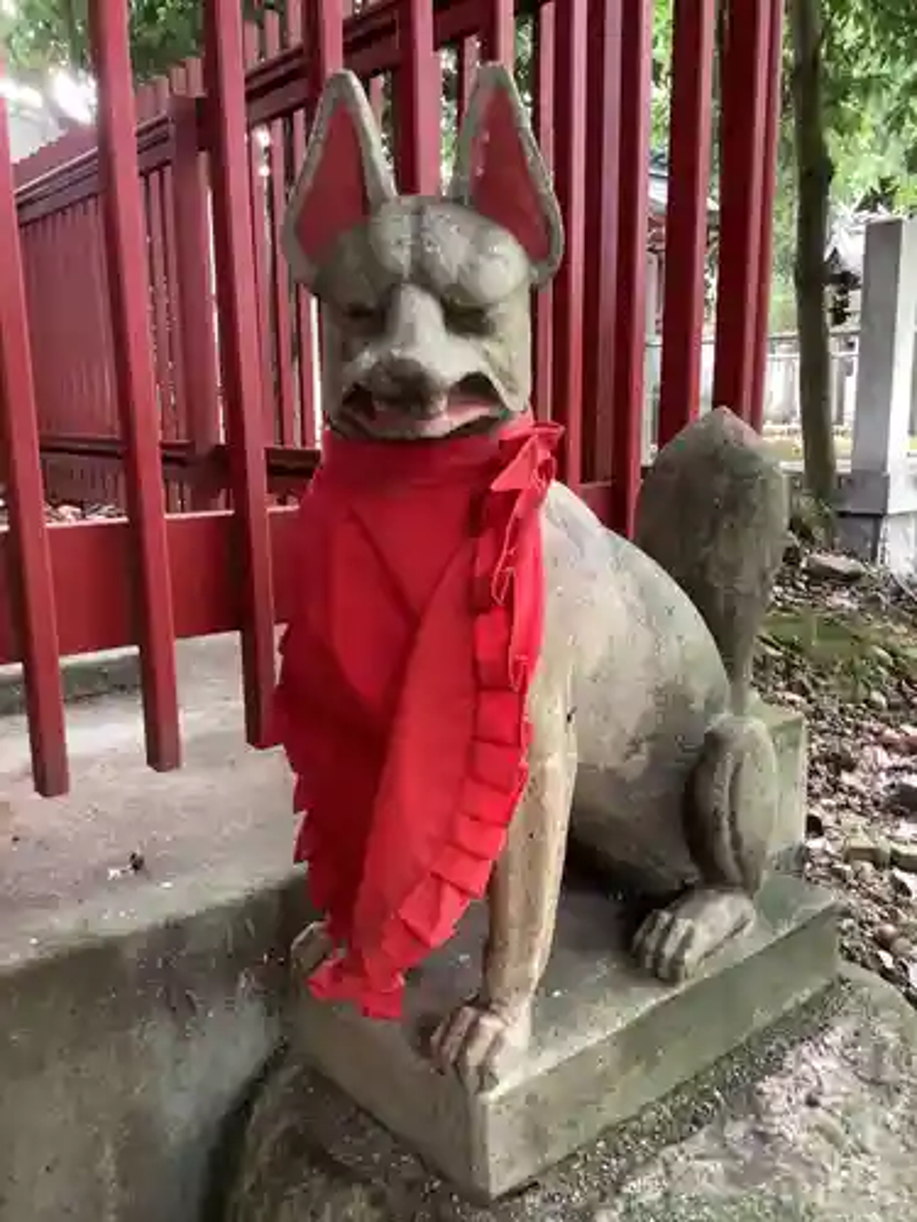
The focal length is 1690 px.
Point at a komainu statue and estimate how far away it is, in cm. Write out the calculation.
Location: (504, 609)
Edges: (350, 74), (526, 1035)
Size in pixels = sqrt((526 - 350)^2 + (1035 - 74)^2) = 977 px
Actual size: about 60.3 cm
Depth = focal length * actual size / size in pixels = 1690 * 60.3 / 977 = 104.3 cm
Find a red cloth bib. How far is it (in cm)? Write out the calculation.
Location: (412, 690)
Edges: (368, 1013), (441, 446)
Size in pixels = sqrt((441 - 368)^2 + (1013 - 446)^2) = 572 px
Actual size: about 34.8 cm
Depth = focal length * actual size / size in pixels = 1690 * 34.8 / 572 = 102.8 cm
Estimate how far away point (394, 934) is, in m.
1.038
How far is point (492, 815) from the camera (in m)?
1.023
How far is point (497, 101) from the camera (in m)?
1.014
